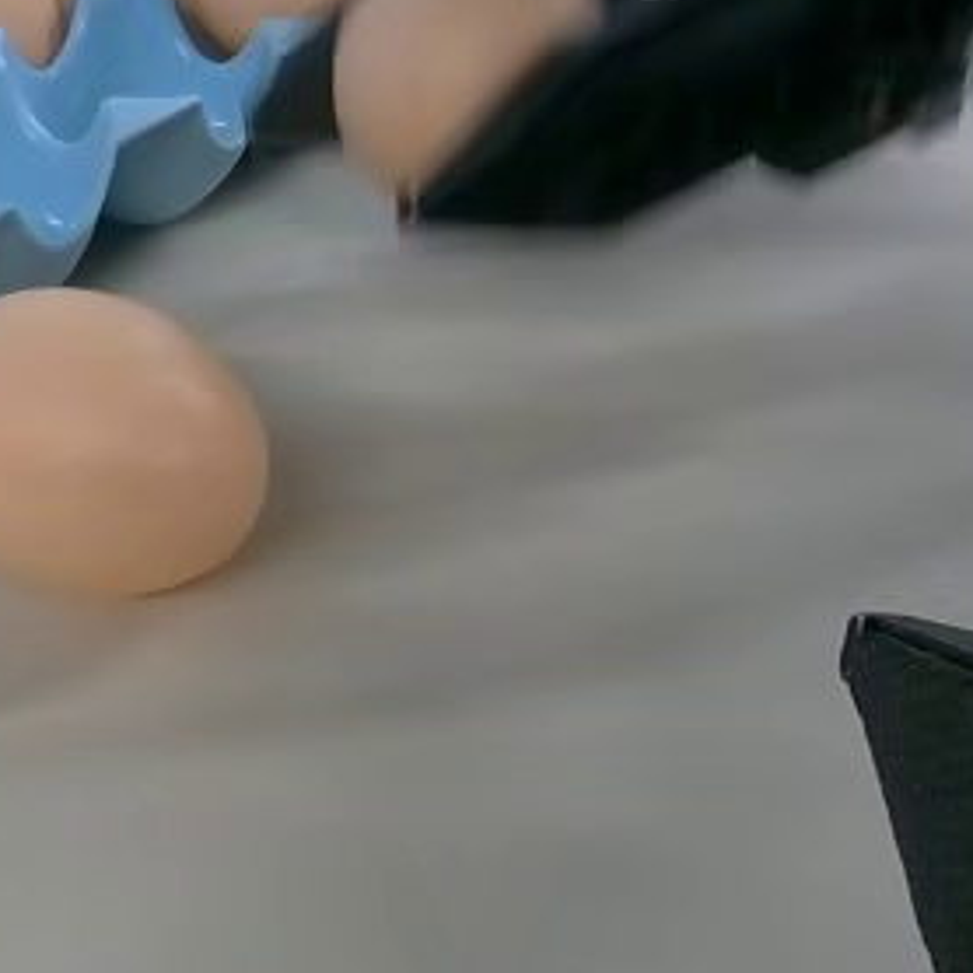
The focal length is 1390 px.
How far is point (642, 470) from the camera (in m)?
0.211
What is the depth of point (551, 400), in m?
0.227
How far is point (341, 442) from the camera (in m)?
0.222
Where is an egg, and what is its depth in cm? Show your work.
Position in the image: (82, 439)
Endpoints: (55, 590), (114, 294)
Size in pixels = √((114 − 55)² + (590 − 294)²) = 302 px
Actual size ≈ 4.0 cm
Depth = focal length × actual size / size in pixels = 1390 × 4.0 / 302 = 18.4 cm
